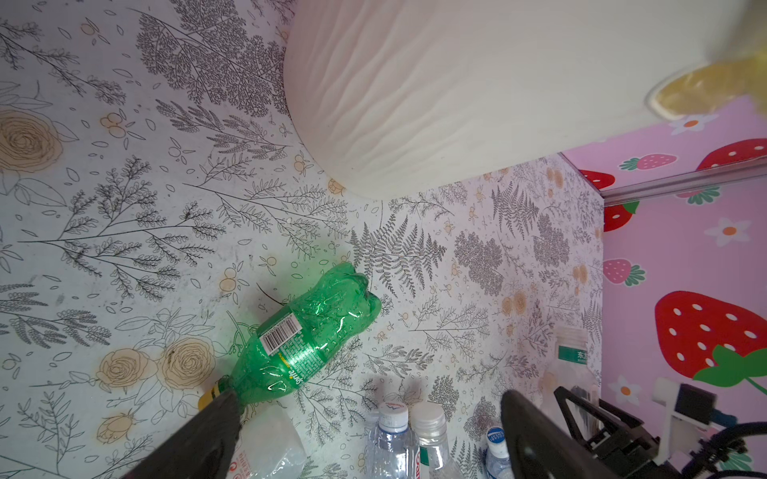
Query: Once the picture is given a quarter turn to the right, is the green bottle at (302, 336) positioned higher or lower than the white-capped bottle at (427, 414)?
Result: higher
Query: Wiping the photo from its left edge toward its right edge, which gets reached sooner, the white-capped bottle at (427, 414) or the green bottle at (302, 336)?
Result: the green bottle
